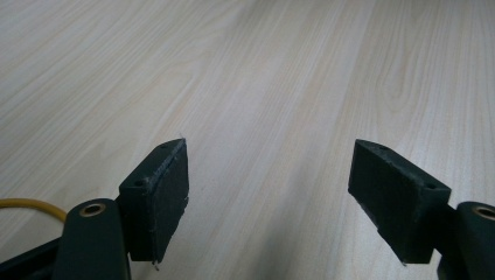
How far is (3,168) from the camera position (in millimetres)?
183

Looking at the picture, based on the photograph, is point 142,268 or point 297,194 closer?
point 142,268

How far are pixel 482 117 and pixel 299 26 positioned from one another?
0.164 m

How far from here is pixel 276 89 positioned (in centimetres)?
20.5

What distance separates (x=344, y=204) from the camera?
0.502ft

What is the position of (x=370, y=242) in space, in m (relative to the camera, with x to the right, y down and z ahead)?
(0.069, 0.057, 0.141)

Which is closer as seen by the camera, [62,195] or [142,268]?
[142,268]

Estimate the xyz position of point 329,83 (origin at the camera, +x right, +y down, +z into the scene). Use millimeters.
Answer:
(66, -46, 205)

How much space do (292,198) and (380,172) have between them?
7.7cm

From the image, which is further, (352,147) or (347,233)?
(352,147)

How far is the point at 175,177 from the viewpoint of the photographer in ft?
0.281

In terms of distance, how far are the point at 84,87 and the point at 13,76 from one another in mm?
79

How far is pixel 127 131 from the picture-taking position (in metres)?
0.193

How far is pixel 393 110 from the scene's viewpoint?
0.612 feet

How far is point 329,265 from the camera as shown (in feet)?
0.448

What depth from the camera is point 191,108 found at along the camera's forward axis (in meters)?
0.200

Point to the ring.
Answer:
(32, 206)

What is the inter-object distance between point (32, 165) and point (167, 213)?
168 millimetres
